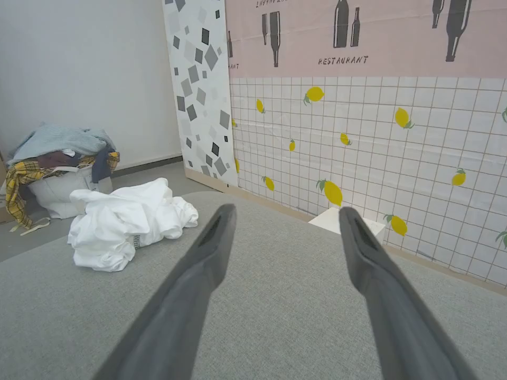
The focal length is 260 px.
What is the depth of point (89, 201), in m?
0.400
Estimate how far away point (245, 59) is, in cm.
111.2
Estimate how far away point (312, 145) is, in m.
1.021
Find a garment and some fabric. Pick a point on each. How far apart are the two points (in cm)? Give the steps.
Garment: pixel (135, 215), depth ≈ 37.9 cm
Fabric: pixel (53, 138), depth ≈ 119.6 cm
Gap in the image plane ≈ 89.0 cm
Depth gap = 119.6 − 37.9 = 81.7 cm
Total distance = √(gap in the image plane² + depth gap²) = √(89.0² + 81.7²) = 120.8 cm
